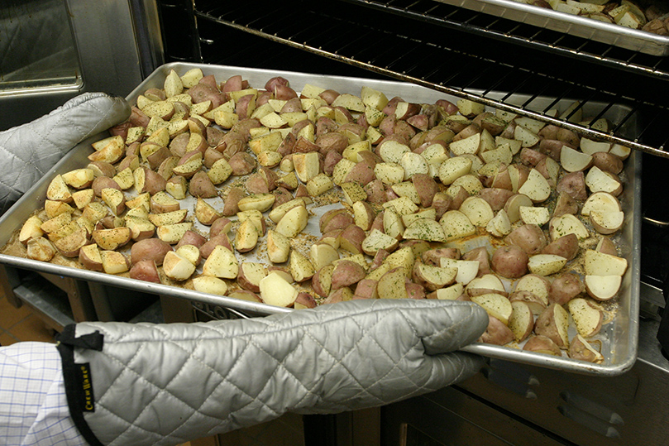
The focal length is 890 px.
Check whether the width of the potato with red skin at [553, 325] is under 1.8 cm.
No.
Please report the distance between the lens and the potato with red skin at [553, 325].
Roughly 101.7 cm.
